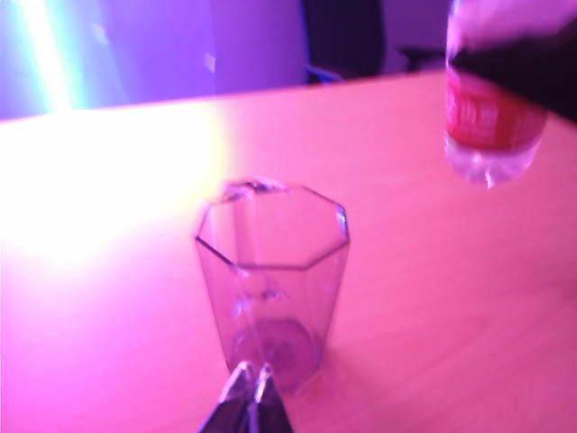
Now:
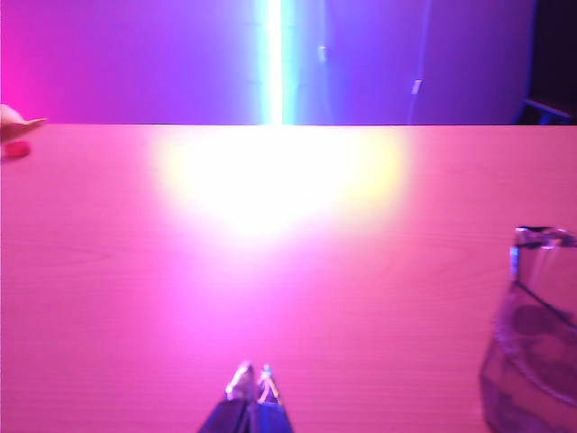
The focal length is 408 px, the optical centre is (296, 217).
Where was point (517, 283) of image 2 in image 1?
[197, 239]
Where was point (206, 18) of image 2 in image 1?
out of view
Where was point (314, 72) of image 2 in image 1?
[95, 53]
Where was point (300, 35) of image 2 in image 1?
[69, 14]
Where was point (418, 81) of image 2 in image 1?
[211, 55]
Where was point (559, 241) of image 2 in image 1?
[254, 191]
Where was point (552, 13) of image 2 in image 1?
out of view
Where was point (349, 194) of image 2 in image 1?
[114, 181]
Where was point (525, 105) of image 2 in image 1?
[306, 69]
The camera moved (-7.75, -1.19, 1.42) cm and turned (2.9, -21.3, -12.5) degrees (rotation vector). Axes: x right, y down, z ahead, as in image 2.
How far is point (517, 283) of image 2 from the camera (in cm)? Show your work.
Same point in image 1: (197, 239)
Lens distortion: small
With the camera's turn undone = (197, 239) rotated by (-2.9, 21.3, 12.5) degrees = (345, 254)
Disparity in x = 345 - 517 = -172 px
Pixels from centre = 345 - 296 = 49 px
Depth = (focal length * move right - pixels from centre * move ahead) / disparity = (408 * (-7.75) - 49 * 1.42) / (-172) = (-3162 - 69.58) / (-172) = -3231.58 / (-172) = 18.8 cm
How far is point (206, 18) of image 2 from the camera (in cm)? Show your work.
Same point in image 1: out of view, so can't triangulate
Depth ~ 169.0 cm
